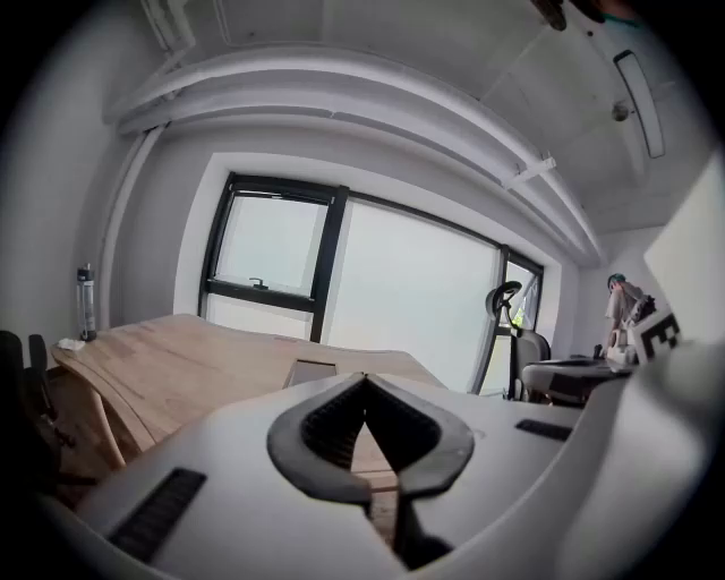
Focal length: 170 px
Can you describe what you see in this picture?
A fisheye view past a gripper shows a room with a wooden table, a large dark-framed window, office chairs and white pipes or ducts near the ceiling.
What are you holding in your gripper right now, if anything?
Nothing
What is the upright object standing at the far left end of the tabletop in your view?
It is a clear, bottle-like cylinder with a dark top.
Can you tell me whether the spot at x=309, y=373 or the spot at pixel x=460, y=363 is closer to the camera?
The spot at x=309, y=373.
